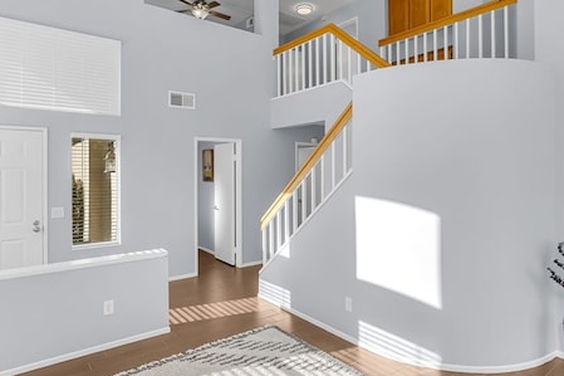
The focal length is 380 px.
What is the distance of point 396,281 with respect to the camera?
308cm

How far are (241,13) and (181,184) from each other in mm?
4806

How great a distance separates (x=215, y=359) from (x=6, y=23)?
409cm

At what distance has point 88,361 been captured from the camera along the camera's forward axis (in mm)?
3144

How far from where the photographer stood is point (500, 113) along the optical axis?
8.94ft

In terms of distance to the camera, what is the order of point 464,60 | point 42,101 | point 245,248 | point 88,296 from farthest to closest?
point 245,248
point 42,101
point 88,296
point 464,60

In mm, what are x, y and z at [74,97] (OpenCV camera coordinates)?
(-2484, -1094, 4557)

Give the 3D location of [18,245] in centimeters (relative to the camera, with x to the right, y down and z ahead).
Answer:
(-292, 63, 431)

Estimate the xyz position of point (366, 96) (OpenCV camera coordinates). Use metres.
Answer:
(0.72, -0.79, 3.17)

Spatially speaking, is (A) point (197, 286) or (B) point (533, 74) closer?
(B) point (533, 74)

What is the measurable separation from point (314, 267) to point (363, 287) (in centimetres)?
63

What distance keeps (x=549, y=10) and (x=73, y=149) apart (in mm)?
5098

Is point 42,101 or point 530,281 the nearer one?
point 530,281

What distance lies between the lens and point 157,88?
5.17 m

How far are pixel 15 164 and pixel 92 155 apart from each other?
31.4 inches

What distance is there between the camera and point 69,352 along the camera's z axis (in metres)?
3.18

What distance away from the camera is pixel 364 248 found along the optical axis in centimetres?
328

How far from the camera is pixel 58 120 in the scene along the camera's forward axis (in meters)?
4.47

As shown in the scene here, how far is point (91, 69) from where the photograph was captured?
4634 mm

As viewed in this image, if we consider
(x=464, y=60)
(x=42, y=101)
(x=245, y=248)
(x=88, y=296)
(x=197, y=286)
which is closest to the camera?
(x=464, y=60)

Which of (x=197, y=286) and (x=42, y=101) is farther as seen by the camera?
(x=197, y=286)

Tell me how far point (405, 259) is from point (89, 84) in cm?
414

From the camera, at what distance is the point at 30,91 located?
4277mm
